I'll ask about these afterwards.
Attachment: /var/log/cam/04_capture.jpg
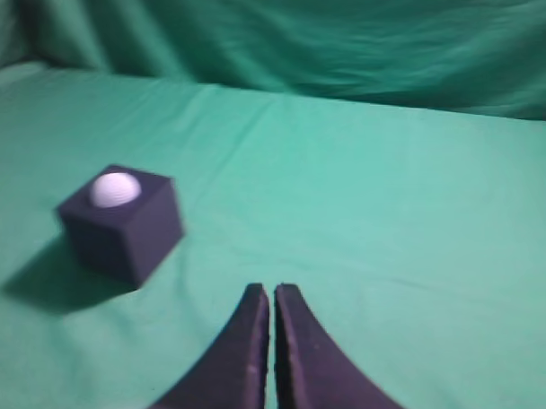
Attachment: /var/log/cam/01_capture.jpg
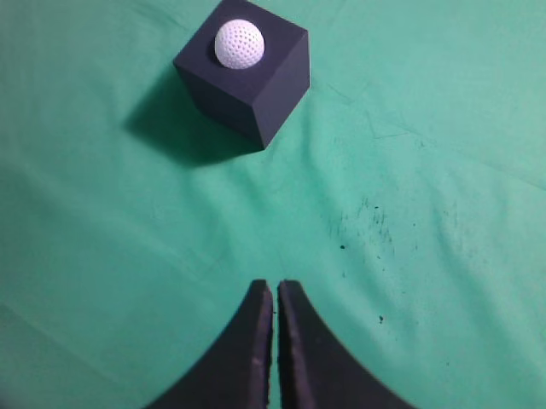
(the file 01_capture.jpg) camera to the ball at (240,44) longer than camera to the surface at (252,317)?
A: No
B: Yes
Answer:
B
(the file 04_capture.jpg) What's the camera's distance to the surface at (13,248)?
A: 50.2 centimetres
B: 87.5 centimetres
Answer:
A
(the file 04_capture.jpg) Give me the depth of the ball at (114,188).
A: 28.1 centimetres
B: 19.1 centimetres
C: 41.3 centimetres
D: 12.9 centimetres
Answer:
C
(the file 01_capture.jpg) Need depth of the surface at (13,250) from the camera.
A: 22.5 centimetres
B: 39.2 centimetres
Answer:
B
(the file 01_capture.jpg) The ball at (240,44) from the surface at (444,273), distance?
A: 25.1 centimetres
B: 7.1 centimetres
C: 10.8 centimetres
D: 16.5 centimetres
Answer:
A
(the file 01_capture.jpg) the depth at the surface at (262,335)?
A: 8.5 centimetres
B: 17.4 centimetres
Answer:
A
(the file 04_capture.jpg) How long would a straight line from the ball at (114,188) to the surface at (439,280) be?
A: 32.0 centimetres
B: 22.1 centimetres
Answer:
A
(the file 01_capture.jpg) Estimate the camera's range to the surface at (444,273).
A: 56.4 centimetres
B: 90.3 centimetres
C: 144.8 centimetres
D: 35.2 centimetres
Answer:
D
